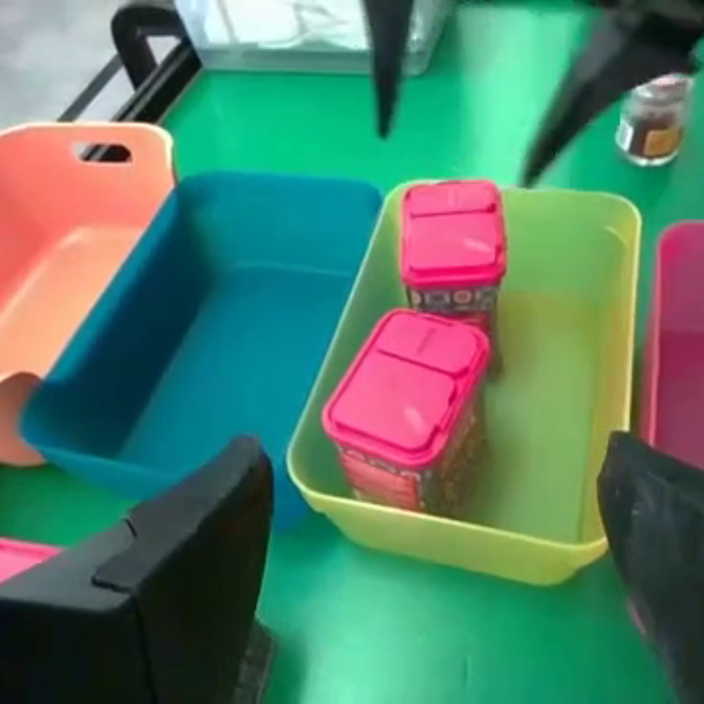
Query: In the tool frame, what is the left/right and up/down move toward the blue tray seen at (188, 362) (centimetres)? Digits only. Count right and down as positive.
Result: -12.2, 7.5
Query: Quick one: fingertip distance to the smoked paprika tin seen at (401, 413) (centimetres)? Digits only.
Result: 12.8
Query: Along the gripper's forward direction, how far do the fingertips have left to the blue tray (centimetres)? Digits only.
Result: 25.6
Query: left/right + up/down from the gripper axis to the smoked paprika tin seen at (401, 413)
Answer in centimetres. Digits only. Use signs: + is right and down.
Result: -0.1, 4.5
